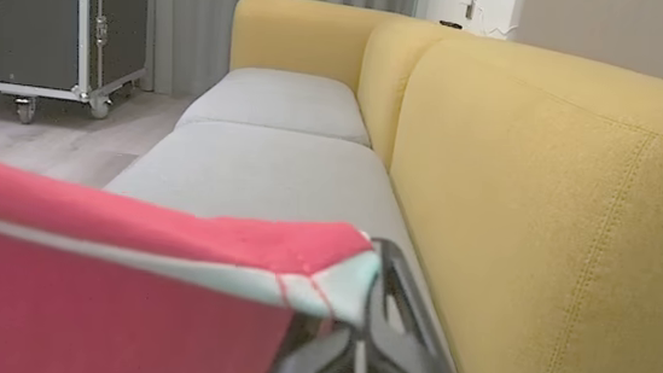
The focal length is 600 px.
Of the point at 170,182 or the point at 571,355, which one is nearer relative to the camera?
the point at 571,355

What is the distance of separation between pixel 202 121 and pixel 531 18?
94.4 cm

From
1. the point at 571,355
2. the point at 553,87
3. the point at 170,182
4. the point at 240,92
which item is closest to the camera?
the point at 571,355

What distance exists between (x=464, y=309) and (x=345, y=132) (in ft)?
3.450

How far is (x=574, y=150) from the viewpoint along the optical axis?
0.585m

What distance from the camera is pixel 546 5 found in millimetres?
1531

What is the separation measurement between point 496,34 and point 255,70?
1177 mm

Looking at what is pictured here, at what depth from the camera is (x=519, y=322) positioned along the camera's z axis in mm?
600

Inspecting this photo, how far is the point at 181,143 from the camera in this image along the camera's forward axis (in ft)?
4.383

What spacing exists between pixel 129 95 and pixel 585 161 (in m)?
3.101

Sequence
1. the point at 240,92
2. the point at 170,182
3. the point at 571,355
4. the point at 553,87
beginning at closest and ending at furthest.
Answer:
the point at 571,355 → the point at 553,87 → the point at 170,182 → the point at 240,92

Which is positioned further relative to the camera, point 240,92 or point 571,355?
point 240,92

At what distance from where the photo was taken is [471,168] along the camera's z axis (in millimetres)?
855

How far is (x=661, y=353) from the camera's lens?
1.730 feet

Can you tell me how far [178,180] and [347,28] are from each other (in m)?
1.773

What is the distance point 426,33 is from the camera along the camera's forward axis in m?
1.684

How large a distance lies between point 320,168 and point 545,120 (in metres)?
0.674

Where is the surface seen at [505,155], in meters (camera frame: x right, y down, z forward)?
(0.214, -0.038, 0.729)

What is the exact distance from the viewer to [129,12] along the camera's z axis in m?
2.949

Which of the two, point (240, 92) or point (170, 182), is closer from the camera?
point (170, 182)

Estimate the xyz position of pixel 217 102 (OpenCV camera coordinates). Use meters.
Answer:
(-0.351, -0.261, 1.881)

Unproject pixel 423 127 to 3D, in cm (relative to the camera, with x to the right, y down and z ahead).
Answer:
(19.4, -12.4, 125.8)

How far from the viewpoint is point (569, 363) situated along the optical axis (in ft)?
1.807
